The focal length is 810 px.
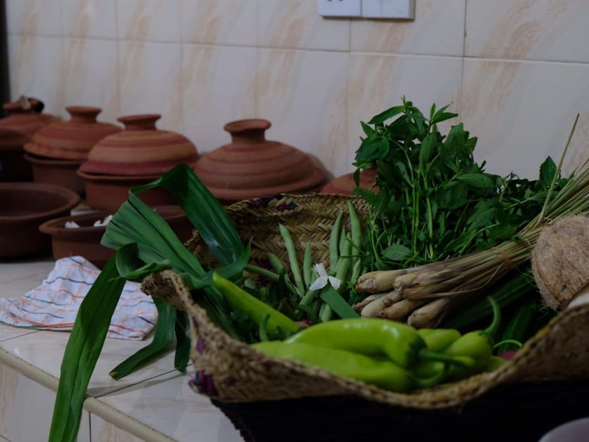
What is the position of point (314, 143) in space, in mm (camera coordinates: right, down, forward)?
(39, -154, 1606)

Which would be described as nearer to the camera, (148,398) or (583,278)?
(583,278)

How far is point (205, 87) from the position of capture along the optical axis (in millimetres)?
1803

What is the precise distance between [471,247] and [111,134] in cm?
105

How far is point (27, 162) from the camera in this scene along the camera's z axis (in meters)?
2.08

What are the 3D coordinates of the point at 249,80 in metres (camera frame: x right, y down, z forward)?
(-0.09, -0.30, 1.70)

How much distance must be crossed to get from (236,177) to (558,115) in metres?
0.56

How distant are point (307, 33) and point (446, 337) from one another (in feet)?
3.14

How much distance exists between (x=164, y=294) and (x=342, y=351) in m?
0.28

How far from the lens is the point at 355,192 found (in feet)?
3.48

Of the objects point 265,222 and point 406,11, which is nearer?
point 265,222

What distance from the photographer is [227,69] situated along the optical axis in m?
1.74

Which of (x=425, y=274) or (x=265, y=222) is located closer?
(x=425, y=274)

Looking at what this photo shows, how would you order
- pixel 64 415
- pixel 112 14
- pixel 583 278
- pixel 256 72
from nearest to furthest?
pixel 583 278 → pixel 64 415 → pixel 256 72 → pixel 112 14

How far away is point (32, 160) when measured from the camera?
188 centimetres

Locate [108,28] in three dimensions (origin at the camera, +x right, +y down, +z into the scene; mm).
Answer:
(-462, -479, 2020)

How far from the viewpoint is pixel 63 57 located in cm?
220

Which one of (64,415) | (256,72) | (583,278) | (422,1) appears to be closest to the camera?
(583,278)

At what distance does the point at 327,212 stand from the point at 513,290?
0.31 m

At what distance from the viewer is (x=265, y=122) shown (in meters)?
1.49

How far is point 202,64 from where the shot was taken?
1.79 metres

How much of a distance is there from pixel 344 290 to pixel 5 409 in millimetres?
530

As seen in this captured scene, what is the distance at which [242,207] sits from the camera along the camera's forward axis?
1.14 meters
